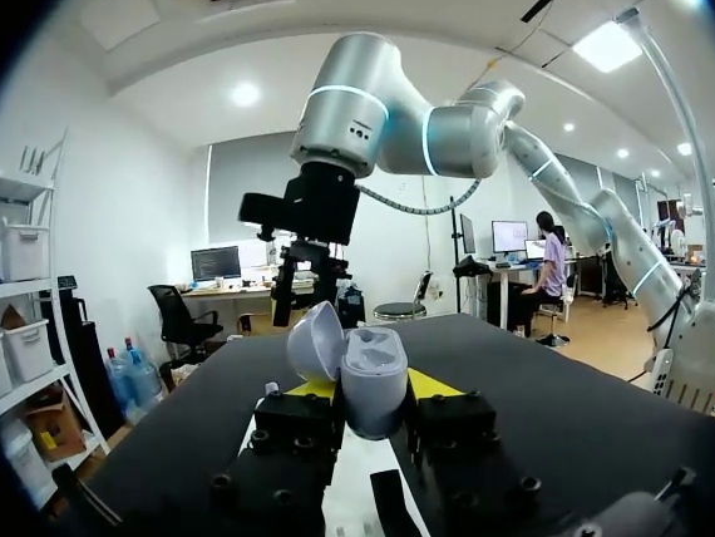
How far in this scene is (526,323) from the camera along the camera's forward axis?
2097 millimetres

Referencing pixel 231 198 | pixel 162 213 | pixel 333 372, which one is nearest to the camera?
pixel 333 372

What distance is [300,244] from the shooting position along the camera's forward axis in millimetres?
255

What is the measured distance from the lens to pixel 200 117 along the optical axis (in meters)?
2.034

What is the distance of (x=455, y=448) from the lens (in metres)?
0.063

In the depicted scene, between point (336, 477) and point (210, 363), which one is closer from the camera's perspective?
point (336, 477)

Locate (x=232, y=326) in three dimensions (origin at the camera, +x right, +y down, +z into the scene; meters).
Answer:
(-1.336, 0.613, 2.550)

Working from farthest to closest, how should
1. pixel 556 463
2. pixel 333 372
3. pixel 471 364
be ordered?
pixel 471 364
pixel 556 463
pixel 333 372

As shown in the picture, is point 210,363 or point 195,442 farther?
point 210,363

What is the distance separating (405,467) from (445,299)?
301.6 cm

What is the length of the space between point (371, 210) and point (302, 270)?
1.021 meters

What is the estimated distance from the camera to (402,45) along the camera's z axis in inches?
56.00

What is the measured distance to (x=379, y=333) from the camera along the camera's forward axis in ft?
0.386

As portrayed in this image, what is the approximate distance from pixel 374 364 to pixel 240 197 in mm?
3212

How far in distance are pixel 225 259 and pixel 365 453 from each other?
2.800m

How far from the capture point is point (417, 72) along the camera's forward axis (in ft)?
5.790

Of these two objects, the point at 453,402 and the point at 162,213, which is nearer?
the point at 453,402

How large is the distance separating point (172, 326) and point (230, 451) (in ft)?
6.909

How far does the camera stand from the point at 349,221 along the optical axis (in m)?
0.272

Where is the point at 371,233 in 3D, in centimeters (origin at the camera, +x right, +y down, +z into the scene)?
(16.0, -38.6, 294.3)

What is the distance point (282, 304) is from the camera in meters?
0.327

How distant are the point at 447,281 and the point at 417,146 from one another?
9.576ft

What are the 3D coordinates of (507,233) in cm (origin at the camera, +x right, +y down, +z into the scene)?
(164.4, -38.7, 256.4)
